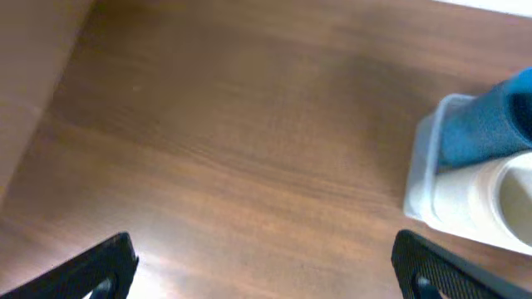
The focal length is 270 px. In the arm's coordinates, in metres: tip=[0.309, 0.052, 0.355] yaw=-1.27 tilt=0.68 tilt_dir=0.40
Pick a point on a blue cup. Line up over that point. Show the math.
Blue cup: pixel (486, 128)
Going straight down, the gripper lands at: (282, 217)
Gap right in the picture: about 0.219 m
Gap up in the picture: about 0.098 m
Picture right, in the arm's axes = (cos(yaw), sin(yaw)) = (cos(-1.27), sin(-1.27)) = (0.296, -0.955)
Picture up, in the arm's axes = (-sin(yaw), cos(yaw)) = (0.955, 0.296)
Move = gap right * picture right + gap up * picture up = 0.219 * (0.296, -0.955) + 0.098 * (0.955, 0.296) = (0.158, -0.180) m
New position = tip + move = (0.309, 0.052) + (0.158, -0.180) = (0.467, -0.128) m
Length of the move = sqrt(0.158^2 + (-0.180)^2) = 0.240 m
Lined up before the move (within 0.02 m)? 0.240 >= 0.02, so no
